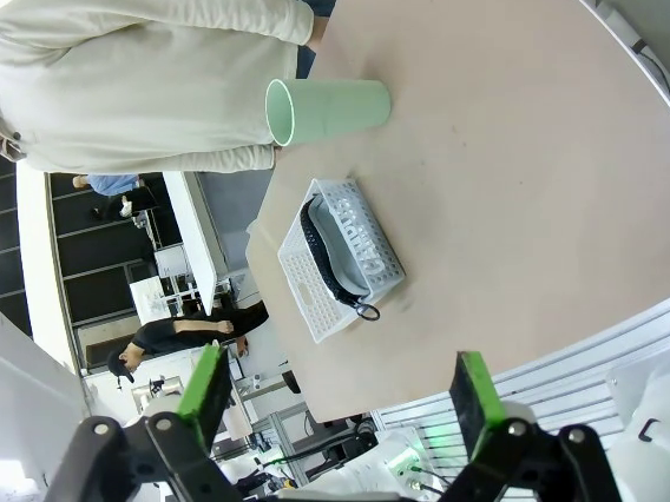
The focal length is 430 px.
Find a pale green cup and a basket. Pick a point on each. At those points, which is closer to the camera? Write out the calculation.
Pale green cup: pixel (307, 110), depth: about 47.1 cm
Basket: pixel (356, 231), depth: about 59.9 cm
Compare the depths: 47.1 < 59.9
Closer: pale green cup
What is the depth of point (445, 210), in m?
0.51
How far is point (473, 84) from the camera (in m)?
0.43
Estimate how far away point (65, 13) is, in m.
0.54
